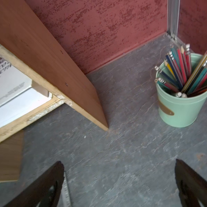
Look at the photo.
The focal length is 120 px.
Operator: To grab the green pencil cup located at column 184, row 105, do I steer left or right?
Robot: right
